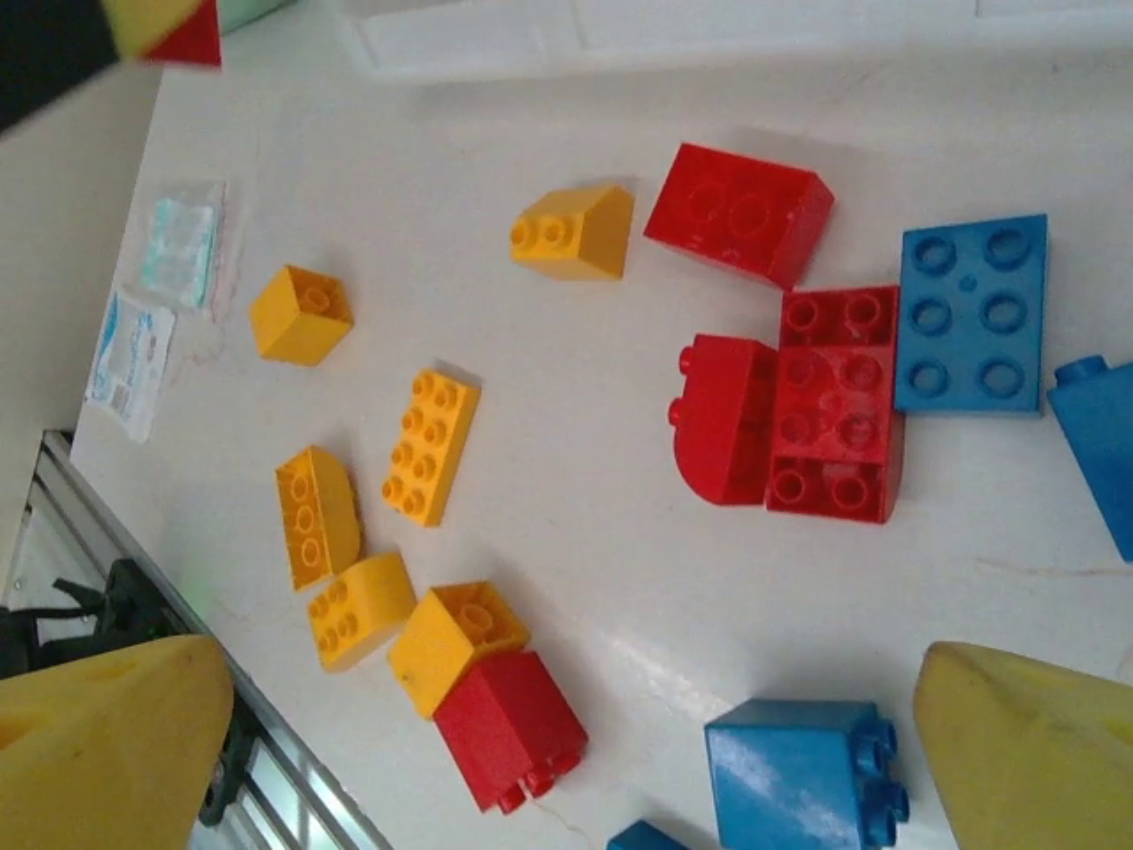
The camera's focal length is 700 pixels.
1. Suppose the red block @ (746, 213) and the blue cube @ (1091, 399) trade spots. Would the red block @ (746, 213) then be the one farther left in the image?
no
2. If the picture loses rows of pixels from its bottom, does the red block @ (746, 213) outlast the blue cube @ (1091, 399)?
yes
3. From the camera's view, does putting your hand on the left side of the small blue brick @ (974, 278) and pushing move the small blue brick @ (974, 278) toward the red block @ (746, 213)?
no
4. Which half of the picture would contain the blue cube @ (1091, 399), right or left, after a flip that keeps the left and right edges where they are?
right
